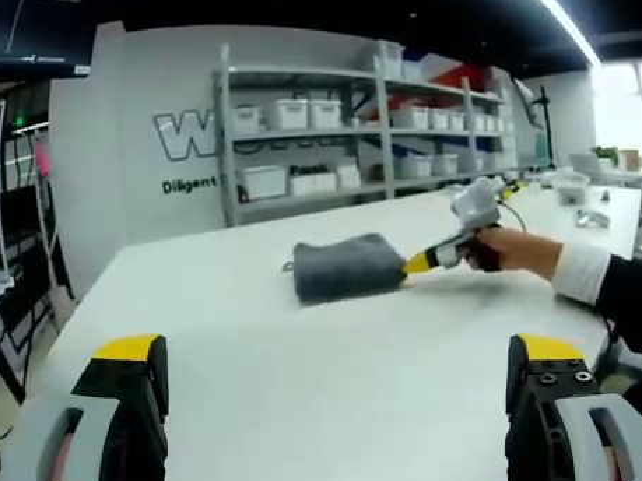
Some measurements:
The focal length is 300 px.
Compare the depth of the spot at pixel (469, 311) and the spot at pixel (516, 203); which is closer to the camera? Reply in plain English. The spot at pixel (469, 311) sits closer.
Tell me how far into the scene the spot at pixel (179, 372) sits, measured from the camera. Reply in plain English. Roughly 12.0 inches.
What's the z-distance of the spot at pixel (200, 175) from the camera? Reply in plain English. The spot at pixel (200, 175) sits about 100.5 inches away.
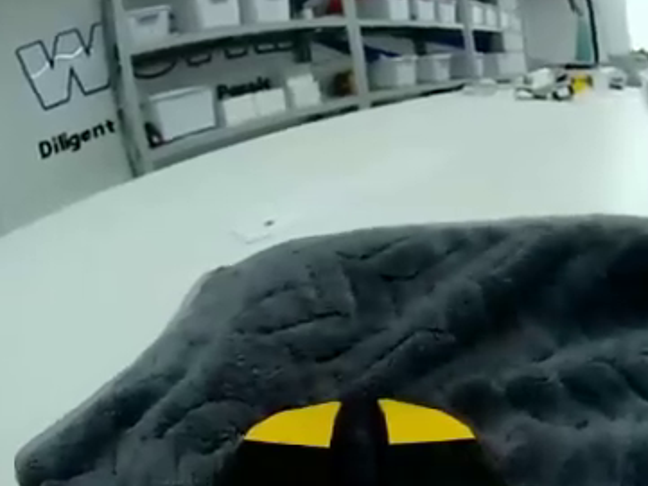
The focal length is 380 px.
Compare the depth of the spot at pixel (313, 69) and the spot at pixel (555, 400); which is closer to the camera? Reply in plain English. The spot at pixel (555, 400) sits closer.
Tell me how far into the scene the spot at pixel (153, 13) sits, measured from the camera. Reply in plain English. Roughly 64.5 inches.
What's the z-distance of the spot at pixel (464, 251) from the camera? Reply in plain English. The spot at pixel (464, 251) sits about 6.0 inches away.
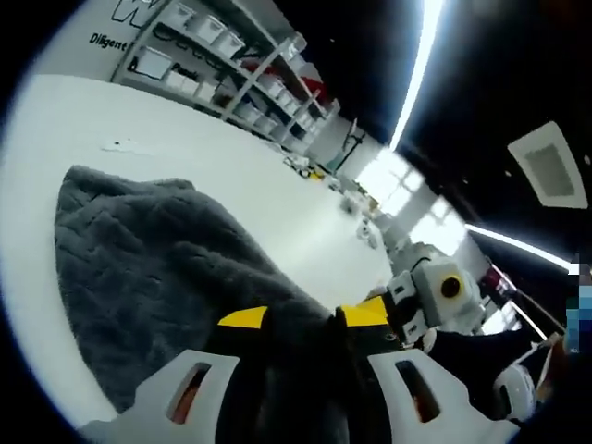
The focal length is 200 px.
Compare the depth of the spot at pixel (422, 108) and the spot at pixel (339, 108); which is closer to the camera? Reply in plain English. The spot at pixel (422, 108) sits closer.
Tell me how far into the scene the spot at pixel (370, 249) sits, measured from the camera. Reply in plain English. Roughly 30.0 inches.
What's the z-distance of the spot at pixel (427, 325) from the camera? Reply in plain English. The spot at pixel (427, 325) sits about 6.5 inches away.
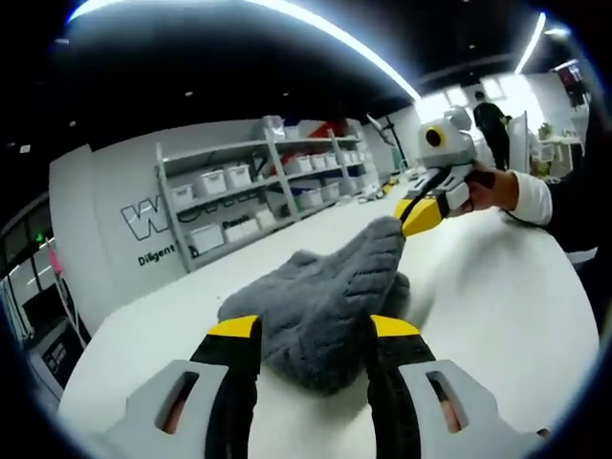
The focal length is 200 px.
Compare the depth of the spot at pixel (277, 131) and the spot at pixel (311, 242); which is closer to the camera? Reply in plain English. The spot at pixel (311, 242) sits closer.
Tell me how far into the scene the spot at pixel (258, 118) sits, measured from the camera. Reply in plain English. Roughly 127.6 inches.
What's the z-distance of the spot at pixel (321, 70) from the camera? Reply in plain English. The spot at pixel (321, 70) sits about 100.3 inches away.
